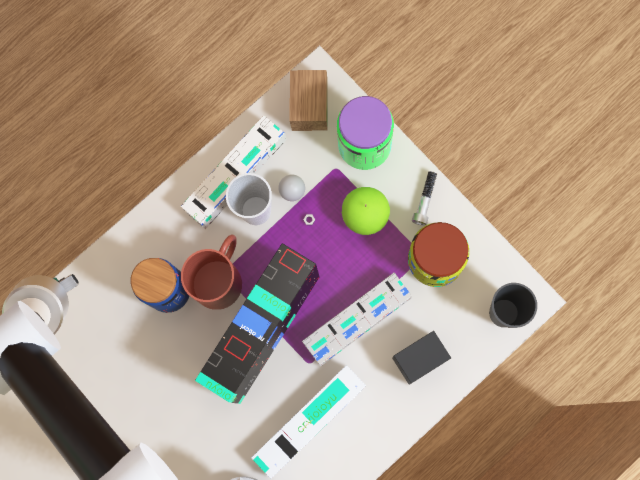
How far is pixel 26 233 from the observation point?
2583 mm

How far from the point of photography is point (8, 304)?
1.326 m

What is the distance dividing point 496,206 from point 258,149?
107.3cm

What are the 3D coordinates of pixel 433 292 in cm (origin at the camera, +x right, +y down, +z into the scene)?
(17.8, 8.3, 161.5)

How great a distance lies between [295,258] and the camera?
148.6cm

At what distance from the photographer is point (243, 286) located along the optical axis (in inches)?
64.06

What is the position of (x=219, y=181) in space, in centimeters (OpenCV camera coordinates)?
(-15.8, -9.2, 161.6)

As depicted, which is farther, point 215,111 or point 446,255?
point 215,111

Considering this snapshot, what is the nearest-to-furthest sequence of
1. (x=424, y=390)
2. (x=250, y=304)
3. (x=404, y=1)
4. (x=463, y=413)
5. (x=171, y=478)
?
(x=171, y=478), (x=250, y=304), (x=424, y=390), (x=463, y=413), (x=404, y=1)

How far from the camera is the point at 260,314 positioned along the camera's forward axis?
1.474 meters

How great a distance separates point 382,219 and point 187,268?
0.307 metres

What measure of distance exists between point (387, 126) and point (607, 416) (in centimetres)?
70.9

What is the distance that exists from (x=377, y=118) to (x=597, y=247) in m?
1.178

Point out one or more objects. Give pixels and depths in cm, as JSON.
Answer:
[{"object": "box", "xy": [308, 422], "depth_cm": 155.3}, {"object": "jar", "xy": [159, 285], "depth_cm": 150.0}]

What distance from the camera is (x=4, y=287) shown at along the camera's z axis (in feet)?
8.404

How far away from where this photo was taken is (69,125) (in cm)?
262.8

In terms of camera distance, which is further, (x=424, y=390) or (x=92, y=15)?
(x=92, y=15)

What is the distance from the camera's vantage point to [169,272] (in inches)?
59.17
